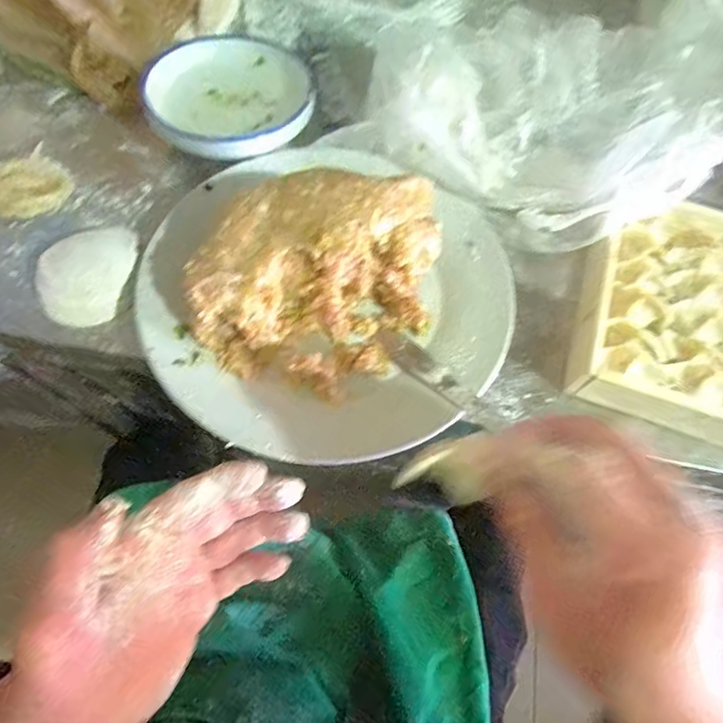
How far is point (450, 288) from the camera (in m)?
0.307
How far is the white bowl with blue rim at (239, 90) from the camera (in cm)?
45.5
